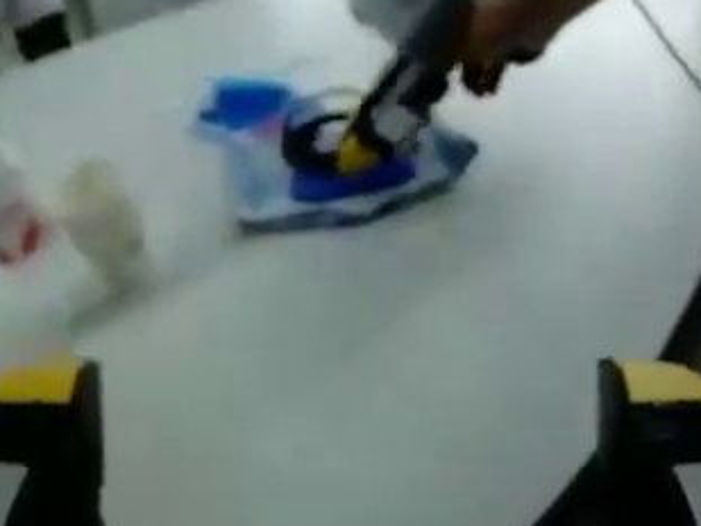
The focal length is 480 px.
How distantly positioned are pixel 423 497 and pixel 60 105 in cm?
73.7

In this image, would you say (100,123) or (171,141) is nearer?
(171,141)

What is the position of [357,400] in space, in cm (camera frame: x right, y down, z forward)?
(0.4, 7.8, 26.7)

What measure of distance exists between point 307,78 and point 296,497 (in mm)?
527

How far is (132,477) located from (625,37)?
34.14 inches

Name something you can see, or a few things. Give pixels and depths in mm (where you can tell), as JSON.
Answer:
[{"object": "black cable coil", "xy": [321, 132]}, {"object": "red label", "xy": [14, 234], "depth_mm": 260}, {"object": "thin cord", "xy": [686, 66]}, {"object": "paper cup", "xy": [103, 223], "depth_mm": 294}, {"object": "white oval table", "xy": [280, 427], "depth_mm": 258}]

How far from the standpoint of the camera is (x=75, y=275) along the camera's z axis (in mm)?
355

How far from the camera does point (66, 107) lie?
0.621 metres

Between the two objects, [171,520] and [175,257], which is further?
[175,257]

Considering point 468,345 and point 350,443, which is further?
point 468,345

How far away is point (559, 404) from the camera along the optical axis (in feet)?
0.811

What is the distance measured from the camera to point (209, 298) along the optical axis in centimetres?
33.2

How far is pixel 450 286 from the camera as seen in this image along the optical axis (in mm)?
323

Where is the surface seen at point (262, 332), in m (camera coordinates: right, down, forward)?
(-0.057, 0.046, 0.309)

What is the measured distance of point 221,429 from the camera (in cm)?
25.7

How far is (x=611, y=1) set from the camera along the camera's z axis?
828mm

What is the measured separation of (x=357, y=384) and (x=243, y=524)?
10.4 centimetres

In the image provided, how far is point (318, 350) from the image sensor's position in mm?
295
